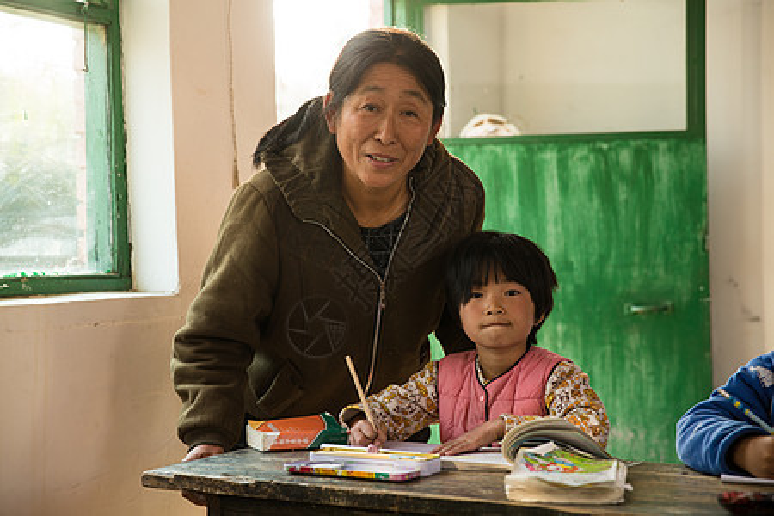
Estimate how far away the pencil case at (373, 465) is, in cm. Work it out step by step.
Endpoints: (289, 462), (438, 473)
Physical size ≈ 25.8 cm
Size in the image = √((438 − 289)² + (473 − 462)²) = 149 px
Focal length ≈ 920 px
Distance from the camera = focal length × physical size / size in the image = 920 × 25.8 / 149 = 159.3 cm
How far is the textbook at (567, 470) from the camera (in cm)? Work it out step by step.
Endpoints: (503, 481), (631, 486)
Physical size ≈ 19.3 cm
Size in the image = √((631 − 503)² + (486 − 481)²) = 128 px
Distance from the camera = focal length × physical size / size in the image = 920 × 19.3 / 128 = 138.7 cm
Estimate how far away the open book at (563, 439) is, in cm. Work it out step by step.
Endpoints: (501, 451), (604, 448)
Physical size ≈ 17.7 cm
Size in the image = √((604 − 501)² + (451 − 448)²) = 103 px
Distance from the camera = focal length × physical size / size in the image = 920 × 17.7 / 103 = 158.1 cm
